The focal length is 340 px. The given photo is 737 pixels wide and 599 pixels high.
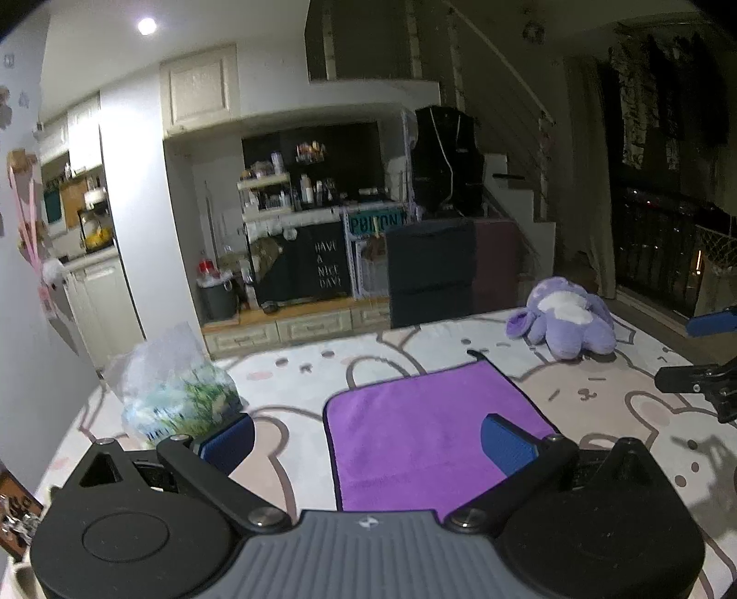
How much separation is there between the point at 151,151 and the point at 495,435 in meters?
2.21

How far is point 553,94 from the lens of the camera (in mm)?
2100

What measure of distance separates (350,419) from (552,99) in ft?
10.40

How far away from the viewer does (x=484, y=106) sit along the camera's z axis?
1.81 metres

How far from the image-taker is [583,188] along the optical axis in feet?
8.09

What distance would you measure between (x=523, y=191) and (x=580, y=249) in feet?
4.10

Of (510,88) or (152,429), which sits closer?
(152,429)

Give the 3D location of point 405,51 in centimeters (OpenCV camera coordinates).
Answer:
(23.0, -175.5, 157.3)

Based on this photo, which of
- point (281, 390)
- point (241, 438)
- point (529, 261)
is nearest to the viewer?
point (241, 438)

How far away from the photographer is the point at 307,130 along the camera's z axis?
202.8 cm

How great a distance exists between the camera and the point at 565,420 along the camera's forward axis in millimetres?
416

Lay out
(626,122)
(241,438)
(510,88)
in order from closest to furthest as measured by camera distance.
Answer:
(241,438) → (626,122) → (510,88)

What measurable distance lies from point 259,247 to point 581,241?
289.6 cm

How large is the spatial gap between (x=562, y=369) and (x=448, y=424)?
24.8cm

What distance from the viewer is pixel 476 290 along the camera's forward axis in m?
2.04

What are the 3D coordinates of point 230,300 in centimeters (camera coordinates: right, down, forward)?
(-89.8, -23.6, 212.6)

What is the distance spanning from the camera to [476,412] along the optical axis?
17.84 inches

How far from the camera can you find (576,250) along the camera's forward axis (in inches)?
111.62

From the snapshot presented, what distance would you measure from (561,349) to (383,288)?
1750 millimetres

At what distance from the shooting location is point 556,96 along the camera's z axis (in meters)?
2.12

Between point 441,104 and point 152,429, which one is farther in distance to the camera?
point 441,104

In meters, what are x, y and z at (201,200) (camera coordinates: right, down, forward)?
(-1.178, -0.964, 2.103)

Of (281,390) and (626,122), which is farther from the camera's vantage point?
(626,122)
